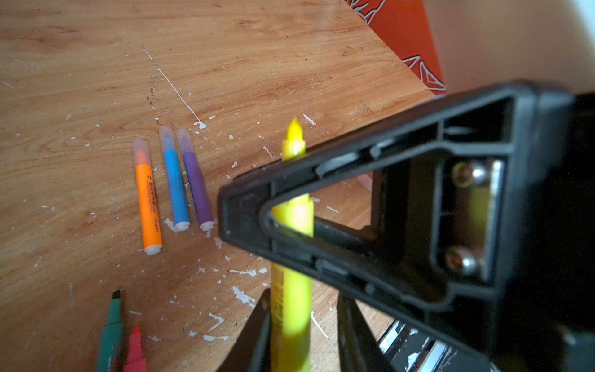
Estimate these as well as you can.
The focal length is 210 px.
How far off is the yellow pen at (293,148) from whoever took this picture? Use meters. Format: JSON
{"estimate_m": 0.070}
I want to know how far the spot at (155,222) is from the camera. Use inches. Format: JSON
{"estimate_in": 8.8}
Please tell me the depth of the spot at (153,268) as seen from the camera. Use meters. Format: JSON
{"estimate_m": 0.215}
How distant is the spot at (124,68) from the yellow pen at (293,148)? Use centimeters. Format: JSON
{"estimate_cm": 38.6}
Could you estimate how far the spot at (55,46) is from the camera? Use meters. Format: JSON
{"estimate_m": 0.296}
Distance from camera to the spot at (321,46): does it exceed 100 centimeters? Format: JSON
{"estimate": false}
